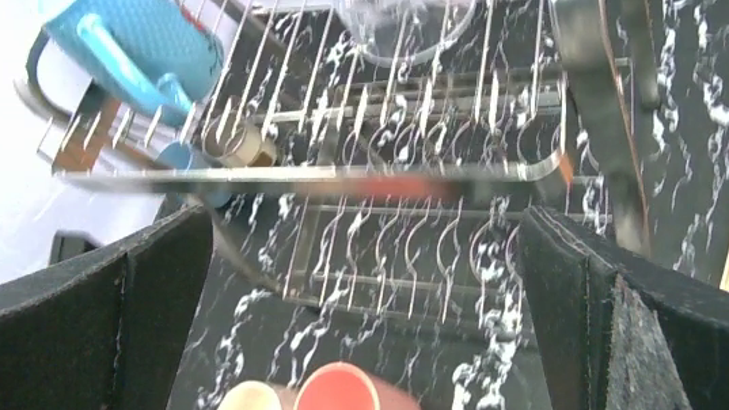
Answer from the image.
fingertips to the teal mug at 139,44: 262 mm
